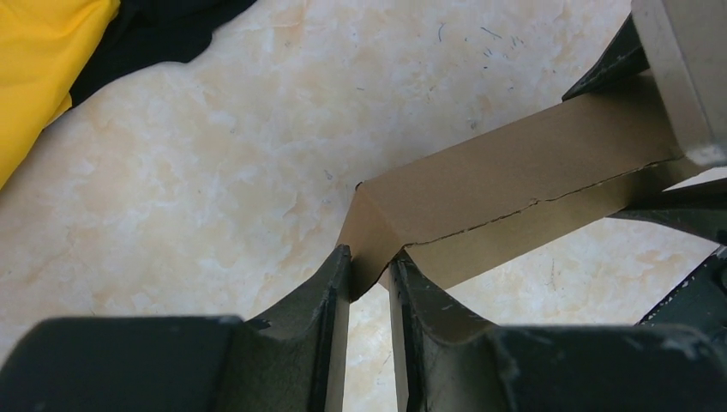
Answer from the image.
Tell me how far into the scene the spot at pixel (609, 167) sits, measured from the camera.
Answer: Estimated at 160 mm.
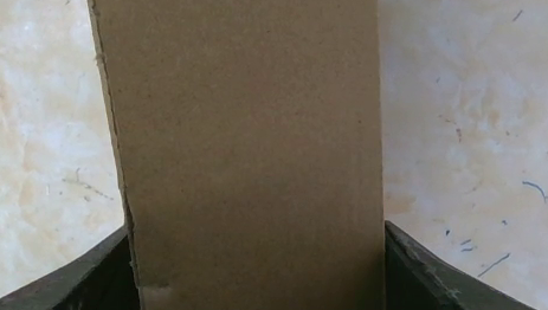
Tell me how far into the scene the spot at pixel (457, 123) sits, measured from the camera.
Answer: Estimated at 298 mm.
